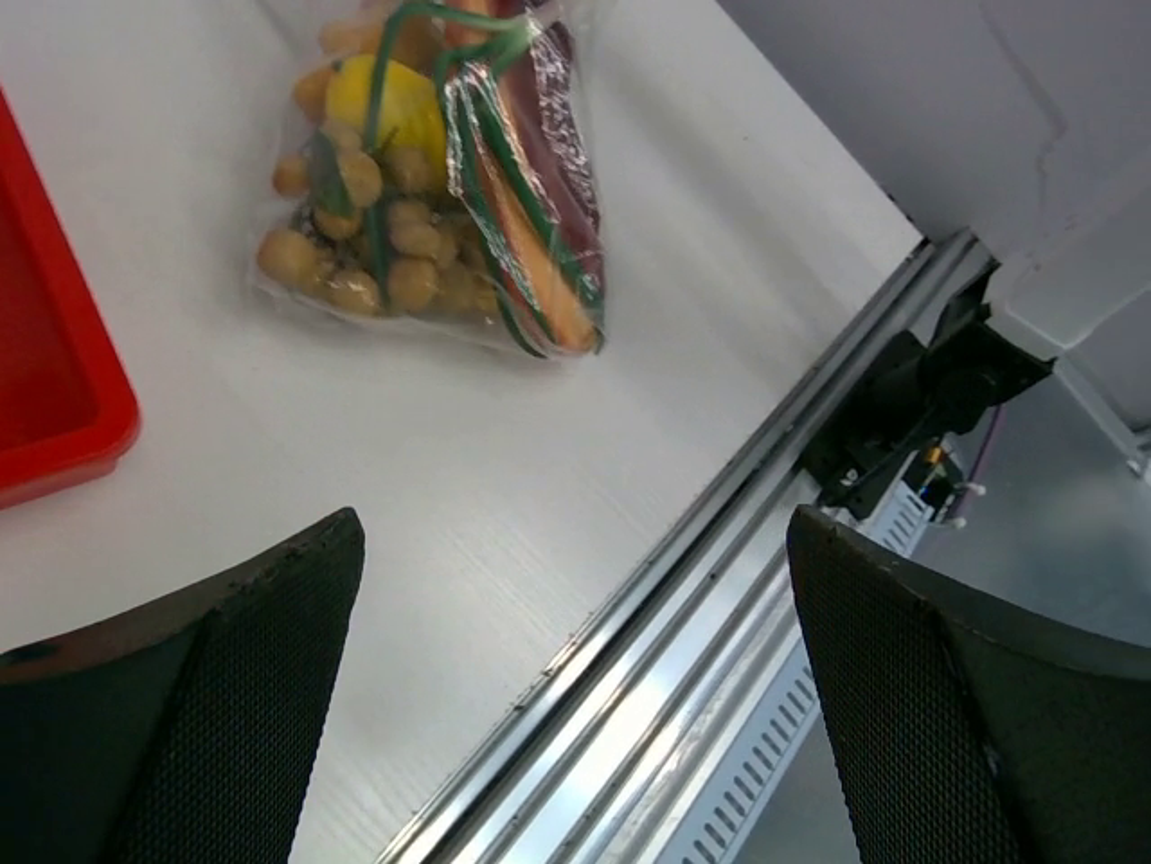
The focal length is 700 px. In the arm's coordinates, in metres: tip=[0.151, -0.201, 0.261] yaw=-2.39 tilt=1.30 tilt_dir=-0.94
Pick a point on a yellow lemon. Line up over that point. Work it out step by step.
Yellow lemon: at (409, 116)
Spot straight below the gripper: (379, 645)
Error right in the picture: about -0.030 m, after correcting for the viewing angle (in raw pixels, the point is right of the landing spot)
Error up in the picture: about 0.248 m
Picture right, in the arm's axes = (cos(yaw), sin(yaw)) = (cos(-2.39), sin(-2.39)) = (-0.731, -0.683)
Picture up, in the arm's axes = (-sin(yaw), cos(yaw)) = (0.683, -0.731)
Move = error right * picture right + error up * picture up = -0.030 * (-0.731, -0.683) + 0.248 * (0.683, -0.731) = (0.191, -0.161) m
Goal = tip + move = (0.151, -0.201) + (0.191, -0.161) = (0.342, -0.362) m
Length of the move = sqrt(0.191^2 + (-0.161)^2) = 0.250 m
Already lined up (within 0.02 m)? 0.250 >= 0.02, so no
